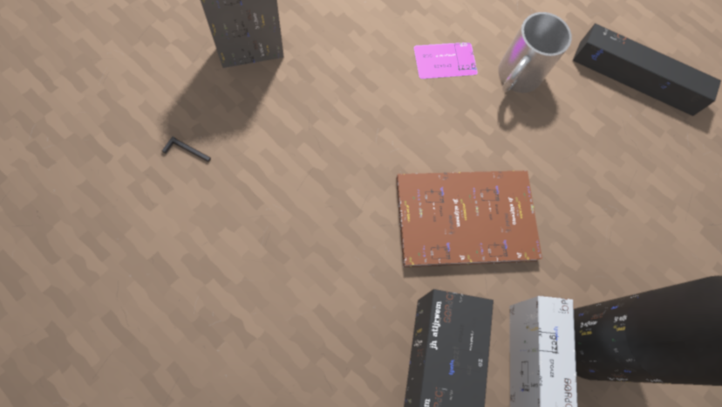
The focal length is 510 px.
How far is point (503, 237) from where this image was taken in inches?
25.59

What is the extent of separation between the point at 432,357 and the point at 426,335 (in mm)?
23

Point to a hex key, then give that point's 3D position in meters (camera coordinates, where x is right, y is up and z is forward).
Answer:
(185, 148), at (-0.229, 0.072, 0.666)

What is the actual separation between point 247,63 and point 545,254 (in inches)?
18.97

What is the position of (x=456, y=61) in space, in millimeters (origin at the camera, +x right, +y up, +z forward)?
(140, 207, 743)

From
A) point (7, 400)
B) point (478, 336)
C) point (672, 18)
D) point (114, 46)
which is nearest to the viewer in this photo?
point (478, 336)

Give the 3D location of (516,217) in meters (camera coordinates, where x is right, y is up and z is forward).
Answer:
(0.202, -0.019, 0.659)

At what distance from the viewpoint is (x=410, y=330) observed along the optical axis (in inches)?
24.48

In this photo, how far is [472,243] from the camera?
64.4 centimetres

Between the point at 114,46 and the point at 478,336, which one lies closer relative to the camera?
the point at 478,336

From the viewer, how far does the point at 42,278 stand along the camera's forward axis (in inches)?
24.01

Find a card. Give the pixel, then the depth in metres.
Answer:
[445, 60], 0.742 metres

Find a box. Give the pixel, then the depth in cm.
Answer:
[646,70], 71.0 cm

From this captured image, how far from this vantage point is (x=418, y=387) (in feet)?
1.719

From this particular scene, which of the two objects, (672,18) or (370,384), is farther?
(672,18)

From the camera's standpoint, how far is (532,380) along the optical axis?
547mm

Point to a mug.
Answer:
(530, 60)

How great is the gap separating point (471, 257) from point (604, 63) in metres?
0.357

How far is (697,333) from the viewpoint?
1.307 feet

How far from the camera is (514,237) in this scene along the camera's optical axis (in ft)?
2.135

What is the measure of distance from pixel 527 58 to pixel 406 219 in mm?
261
